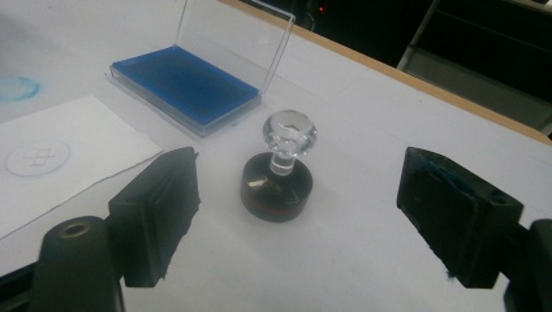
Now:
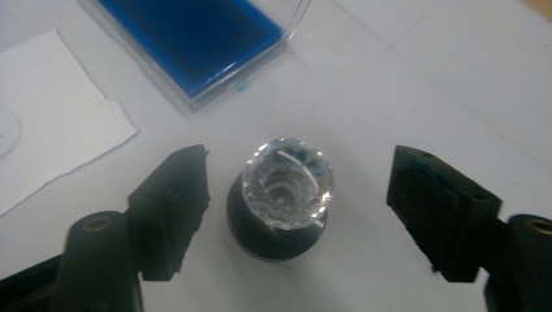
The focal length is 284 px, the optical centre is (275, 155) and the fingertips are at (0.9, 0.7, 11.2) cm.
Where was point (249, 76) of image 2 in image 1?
[238, 118]
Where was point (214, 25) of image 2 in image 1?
[211, 87]
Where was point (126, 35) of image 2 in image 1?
[150, 94]
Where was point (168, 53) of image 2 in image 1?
[183, 102]
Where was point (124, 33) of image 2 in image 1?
[148, 93]
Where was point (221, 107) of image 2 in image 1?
[222, 135]
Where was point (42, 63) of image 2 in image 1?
[84, 112]
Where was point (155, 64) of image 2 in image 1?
[173, 108]
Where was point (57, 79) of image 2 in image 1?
[97, 121]
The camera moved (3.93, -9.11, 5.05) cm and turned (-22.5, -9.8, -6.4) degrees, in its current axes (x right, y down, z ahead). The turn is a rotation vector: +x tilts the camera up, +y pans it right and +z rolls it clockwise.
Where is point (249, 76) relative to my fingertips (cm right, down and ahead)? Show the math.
Match in image 1: (238, 118)
Lens distortion: small
With the camera's turn undone = (238, 118) rotated by (22.5, 9.8, 6.4) degrees = (297, -10)
Parallax in y = -10 - 76 = -86 px
Pixels from centre = -10 - 155 = -165 px
Depth = (focal length * move down - pixels from centre * move ahead) / parallax = (284 * (-9.11) - (-165) * 5.05) / (-86) = (-2587.24 - (-833.25)) / (-86) = -1753.99 / (-86) = 20.4 cm
Right of the camera = (x - centre x) * depth / focal length = (249 - 275) * 20.4 / 284 = -1.9 cm
Down from the camera = (y - centre y) * depth / focal length = (76 - 155) * 20.4 / 284 = -5.7 cm
From the fingertips = (right, down, depth) - fingertips = (-1.9, -5.7, 20.4) - (0.9, 0.7, 11.2) = (-2.8, -6.4, 9.2) cm
Between the fingers? no
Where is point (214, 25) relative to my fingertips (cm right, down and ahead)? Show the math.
Match in image 1: (211, 87)
Lens distortion: small
With the camera's turn undone = (211, 87) rotated by (22.5, 9.8, 6.4) degrees = (270, -53)
Parallax in y = -53 - 25 = -78 px
Pixels from centre = -53 - 155 = -208 px
Depth = (focal length * move down - pixels from centre * move ahead) / parallax = (284 * (-9.11) - (-208) * 5.05) / (-78) = (-2587.24 - (-1050.4)) / (-78) = -1536.84 / (-78) = 19.7 cm
Right of the camera = (x - centre x) * depth / focal length = (214 - 275) * 19.7 / 284 = -4.2 cm
Down from the camera = (y - centre y) * depth / focal length = (25 - 155) * 19.7 / 284 = -9.0 cm
From the fingertips = (right, down, depth) - fingertips = (-4.2, -9.0, 19.7) - (0.9, 0.7, 11.2) = (-5.1, -9.7, 8.5) cm
Between the fingers? no
